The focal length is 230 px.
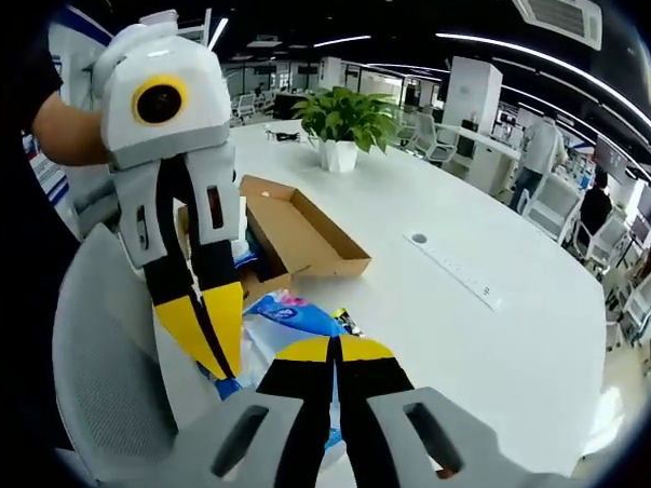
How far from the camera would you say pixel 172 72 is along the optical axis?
61 mm

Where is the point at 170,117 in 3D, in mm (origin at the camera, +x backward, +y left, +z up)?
(-78, 76, 60)

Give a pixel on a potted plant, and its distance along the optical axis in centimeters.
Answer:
(339, 116), 67.2 centimeters

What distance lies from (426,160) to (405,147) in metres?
0.762

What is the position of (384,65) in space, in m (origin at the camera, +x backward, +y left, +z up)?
(-5.175, -1.754, 5.433)

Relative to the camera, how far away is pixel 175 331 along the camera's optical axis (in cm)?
8.9

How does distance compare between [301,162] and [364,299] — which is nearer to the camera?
[364,299]

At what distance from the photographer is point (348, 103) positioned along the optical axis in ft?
2.149

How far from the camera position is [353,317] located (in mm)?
360

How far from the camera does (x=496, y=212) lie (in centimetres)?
68.5

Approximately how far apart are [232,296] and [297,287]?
0.306 metres

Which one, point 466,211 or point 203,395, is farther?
point 466,211

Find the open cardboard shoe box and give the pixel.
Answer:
[296, 234]

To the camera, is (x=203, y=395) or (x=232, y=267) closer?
(x=232, y=267)

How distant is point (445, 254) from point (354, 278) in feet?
0.790

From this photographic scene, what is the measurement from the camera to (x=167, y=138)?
3.42 inches

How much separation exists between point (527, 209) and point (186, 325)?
2.235 meters

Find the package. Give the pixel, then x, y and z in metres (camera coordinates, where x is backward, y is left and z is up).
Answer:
(290, 310), at (-0.141, 0.022, -0.043)

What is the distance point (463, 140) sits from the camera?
151.91 inches

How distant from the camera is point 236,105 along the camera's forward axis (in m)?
4.792

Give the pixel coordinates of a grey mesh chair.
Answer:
(96,360)

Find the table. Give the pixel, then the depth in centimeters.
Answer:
(474, 337), 31.7 centimeters
